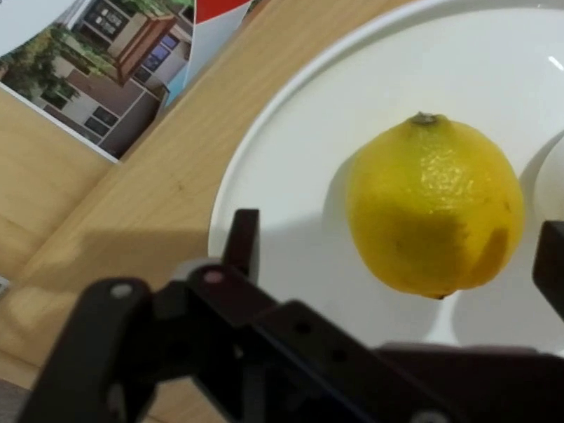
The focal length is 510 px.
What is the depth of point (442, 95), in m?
0.22
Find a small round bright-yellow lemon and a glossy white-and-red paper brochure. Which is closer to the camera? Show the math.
Small round bright-yellow lemon: pixel (436, 205), depth ≈ 18.5 cm
Glossy white-and-red paper brochure: pixel (101, 38), depth ≈ 23.8 cm
Comparison: 18.5 < 23.8
Closer to the camera: small round bright-yellow lemon
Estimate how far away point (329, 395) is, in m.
0.08
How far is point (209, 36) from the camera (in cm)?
24.1
